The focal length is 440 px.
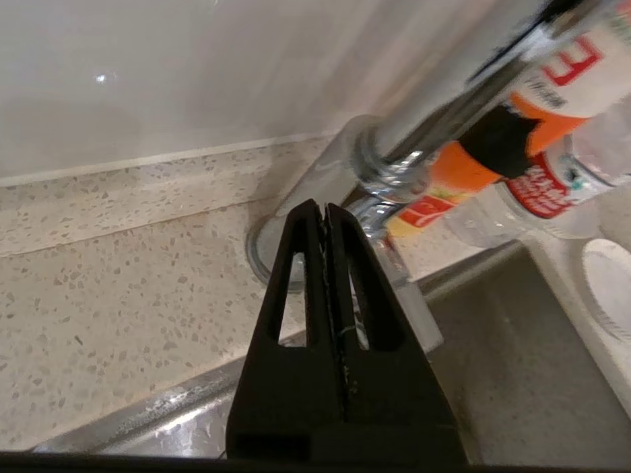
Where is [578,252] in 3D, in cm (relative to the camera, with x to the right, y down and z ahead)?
(23.7, 1.5, 40.9)

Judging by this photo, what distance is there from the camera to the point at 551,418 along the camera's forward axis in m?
0.435

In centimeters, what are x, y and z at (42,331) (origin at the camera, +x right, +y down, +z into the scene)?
(-12.7, 4.4, 19.1)

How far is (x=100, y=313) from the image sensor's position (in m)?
0.206

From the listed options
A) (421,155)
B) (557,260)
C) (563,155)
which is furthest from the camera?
(557,260)

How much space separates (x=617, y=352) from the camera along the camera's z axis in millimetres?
381

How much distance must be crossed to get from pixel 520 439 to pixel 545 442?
0.091 ft

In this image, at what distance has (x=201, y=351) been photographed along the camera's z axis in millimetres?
223

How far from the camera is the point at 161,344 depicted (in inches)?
8.46

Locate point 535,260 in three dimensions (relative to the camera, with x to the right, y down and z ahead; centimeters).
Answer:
(19.7, 2.2, 40.4)

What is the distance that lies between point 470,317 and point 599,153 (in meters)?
0.253

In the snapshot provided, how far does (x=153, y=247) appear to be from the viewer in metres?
0.230

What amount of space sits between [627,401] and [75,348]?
42.0 cm

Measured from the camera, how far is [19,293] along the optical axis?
0.192 metres

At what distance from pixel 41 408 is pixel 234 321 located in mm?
99

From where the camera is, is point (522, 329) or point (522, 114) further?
point (522, 329)

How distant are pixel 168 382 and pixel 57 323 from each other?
60mm

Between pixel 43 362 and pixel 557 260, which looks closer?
pixel 43 362

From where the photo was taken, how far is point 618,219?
0.442m

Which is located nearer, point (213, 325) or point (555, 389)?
point (213, 325)

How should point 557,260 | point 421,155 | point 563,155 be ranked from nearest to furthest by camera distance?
point 421,155, point 563,155, point 557,260

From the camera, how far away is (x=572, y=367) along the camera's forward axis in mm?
404

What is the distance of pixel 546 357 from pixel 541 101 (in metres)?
0.301
